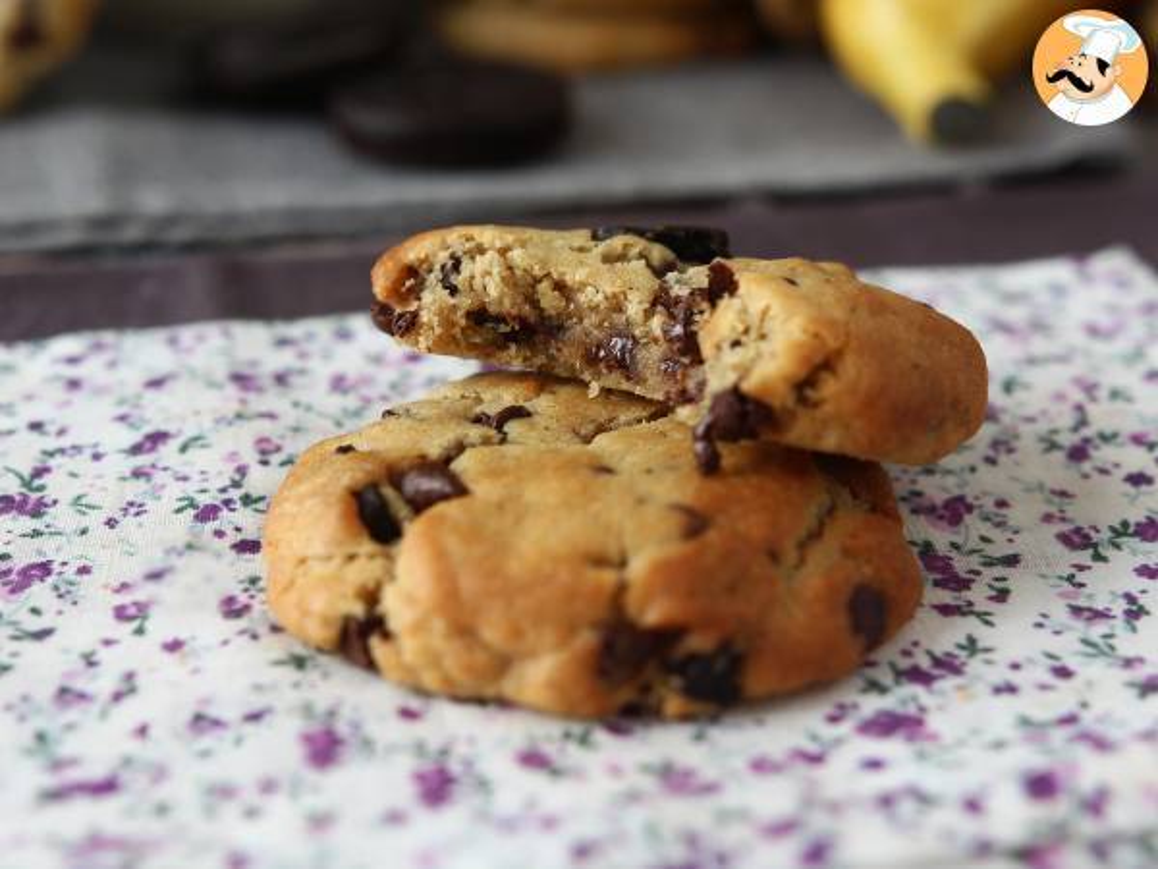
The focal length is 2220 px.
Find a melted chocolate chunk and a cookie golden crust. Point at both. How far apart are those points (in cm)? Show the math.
Melted chocolate chunk: pixel (676, 240), depth ≈ 31.0 cm
Cookie golden crust: pixel (583, 555), depth ≈ 26.7 cm
Gap in the image plane ≈ 4.4 cm
Depth gap = 31.0 - 26.7 = 4.3 cm
Distance = sqrt(gap in the image plane^2 + depth gap^2) = sqrt(4.4^2 + 4.3^2) = 6.2 cm
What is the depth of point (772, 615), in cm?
26.8
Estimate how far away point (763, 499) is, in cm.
27.7
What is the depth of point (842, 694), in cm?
27.1
